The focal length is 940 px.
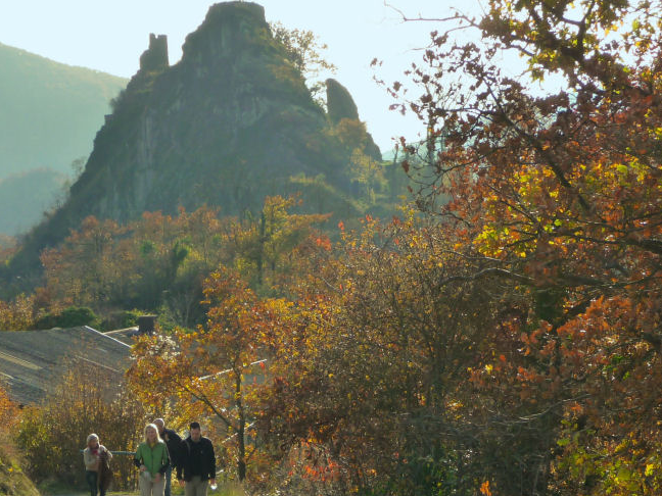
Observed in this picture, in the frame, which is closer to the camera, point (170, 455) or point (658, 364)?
point (658, 364)

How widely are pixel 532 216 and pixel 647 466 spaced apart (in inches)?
74.0

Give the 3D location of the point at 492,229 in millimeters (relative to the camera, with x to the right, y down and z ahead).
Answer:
(1326, -155, 7754)

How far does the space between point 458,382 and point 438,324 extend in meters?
0.72

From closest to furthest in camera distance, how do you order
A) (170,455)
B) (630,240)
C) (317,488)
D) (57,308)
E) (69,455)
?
(630,240) < (317,488) < (170,455) < (69,455) < (57,308)

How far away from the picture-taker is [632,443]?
645 centimetres

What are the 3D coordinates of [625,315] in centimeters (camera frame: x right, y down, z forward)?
(165, 38, 534)

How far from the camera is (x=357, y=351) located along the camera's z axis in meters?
10.5

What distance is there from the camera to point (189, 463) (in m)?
13.6

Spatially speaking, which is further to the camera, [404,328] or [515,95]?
[404,328]

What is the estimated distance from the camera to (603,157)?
260 inches

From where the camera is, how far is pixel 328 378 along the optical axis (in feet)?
34.8

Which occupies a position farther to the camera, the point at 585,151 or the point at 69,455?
the point at 69,455

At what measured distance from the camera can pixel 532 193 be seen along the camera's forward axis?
766cm

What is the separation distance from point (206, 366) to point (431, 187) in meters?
19.7

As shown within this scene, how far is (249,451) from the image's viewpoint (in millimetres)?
16909

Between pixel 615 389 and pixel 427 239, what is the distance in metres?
5.18

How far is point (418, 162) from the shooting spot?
8.52 meters

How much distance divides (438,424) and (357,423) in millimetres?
2038

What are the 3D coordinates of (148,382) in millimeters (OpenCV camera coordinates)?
(-5168, 3807, 26593)

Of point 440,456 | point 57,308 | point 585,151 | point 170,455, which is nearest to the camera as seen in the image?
point 585,151

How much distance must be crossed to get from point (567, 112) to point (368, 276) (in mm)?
4551

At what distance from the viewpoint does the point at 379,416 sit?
33.3ft
